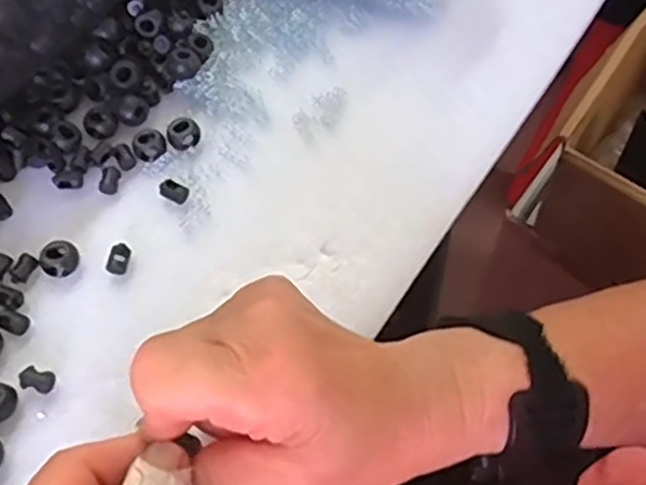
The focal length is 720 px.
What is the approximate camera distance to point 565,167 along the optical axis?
604mm

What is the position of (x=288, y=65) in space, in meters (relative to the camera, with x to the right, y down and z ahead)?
(-0.020, -0.104, 0.419)

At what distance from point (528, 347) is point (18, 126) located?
28.9 centimetres

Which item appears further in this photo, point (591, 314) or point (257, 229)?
point (257, 229)

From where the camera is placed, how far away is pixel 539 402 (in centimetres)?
28.1

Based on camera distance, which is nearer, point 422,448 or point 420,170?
point 422,448

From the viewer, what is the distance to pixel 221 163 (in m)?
0.39

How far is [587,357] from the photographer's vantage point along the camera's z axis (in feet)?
0.97

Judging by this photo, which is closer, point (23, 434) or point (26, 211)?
point (23, 434)

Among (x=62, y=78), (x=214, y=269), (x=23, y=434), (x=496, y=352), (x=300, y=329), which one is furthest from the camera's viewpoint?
(x=62, y=78)

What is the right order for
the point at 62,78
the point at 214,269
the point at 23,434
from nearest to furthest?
1. the point at 23,434
2. the point at 214,269
3. the point at 62,78

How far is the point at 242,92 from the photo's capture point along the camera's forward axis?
16.03 inches

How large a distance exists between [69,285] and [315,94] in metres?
0.17

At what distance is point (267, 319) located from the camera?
0.807 ft

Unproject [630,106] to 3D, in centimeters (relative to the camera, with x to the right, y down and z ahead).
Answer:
(33.6, -14.9, 77.4)

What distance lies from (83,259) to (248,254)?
0.265 feet

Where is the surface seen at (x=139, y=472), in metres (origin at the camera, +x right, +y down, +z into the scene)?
(-0.063, 0.080, 0.257)

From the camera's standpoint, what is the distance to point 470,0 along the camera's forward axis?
1.437ft

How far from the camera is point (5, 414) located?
0.32m

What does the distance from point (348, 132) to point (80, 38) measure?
6.55 inches

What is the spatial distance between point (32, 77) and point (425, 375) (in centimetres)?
28.0

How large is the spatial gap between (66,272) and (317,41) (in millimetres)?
194

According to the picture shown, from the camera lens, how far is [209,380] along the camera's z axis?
0.24 metres
